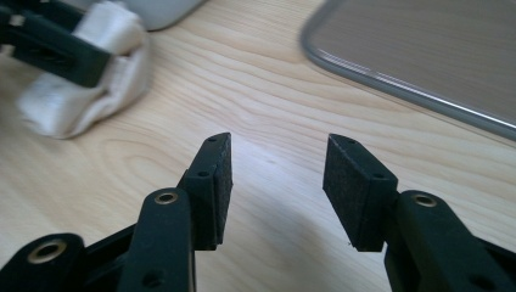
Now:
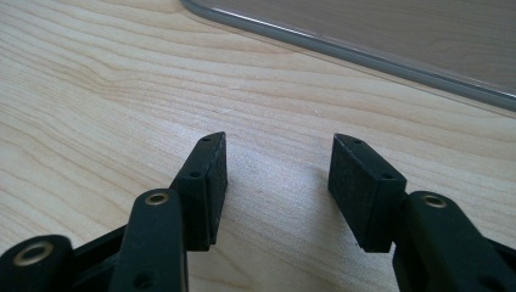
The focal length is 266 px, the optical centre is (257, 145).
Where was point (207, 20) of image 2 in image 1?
[329, 72]
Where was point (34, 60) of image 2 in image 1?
[185, 99]
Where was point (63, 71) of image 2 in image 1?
[209, 111]
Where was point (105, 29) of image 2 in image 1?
[239, 75]
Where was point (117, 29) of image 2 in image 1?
[250, 75]
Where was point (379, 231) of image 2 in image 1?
on the gripper
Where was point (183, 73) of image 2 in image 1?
[313, 123]
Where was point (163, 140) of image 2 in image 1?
[302, 186]
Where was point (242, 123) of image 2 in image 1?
hidden
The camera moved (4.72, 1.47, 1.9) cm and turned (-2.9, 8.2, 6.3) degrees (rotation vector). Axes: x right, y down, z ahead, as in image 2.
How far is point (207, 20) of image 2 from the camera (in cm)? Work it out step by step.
Same point in image 1: (329, 72)
Lens distortion: small
With the camera's turn undone = (329, 72) rotated by (2.9, -8.2, -6.3) degrees = (281, 54)
Disparity in x = 281 - 207 = 74 px
Pixels from centre = 281 - 257 = 24 px
Depth = (focal length * move right - pixels from centre * move ahead) / disparity = (266 * 4.72 - 24 * 1.9) / 74 = (1255.52 - 45.6) / 74 = 1209.92 / 74 = 16.4 cm
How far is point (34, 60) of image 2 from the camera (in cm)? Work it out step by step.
Same point in image 1: (185, 99)
Lens distortion: small
With the camera's turn undone = (185, 99) rotated by (2.9, -8.2, -6.3) degrees = (136, 93)
Disparity in x = 136 - 34 = 102 px
Pixels from centre = 136 - 257 = -121 px
Depth = (focal length * move right - pixels from centre * move ahead) / disparity = (266 * 4.72 - (-121) * 1.9) / 102 = (1255.52 - (-229.9)) / 102 = 1485.42 / 102 = 14.6 cm
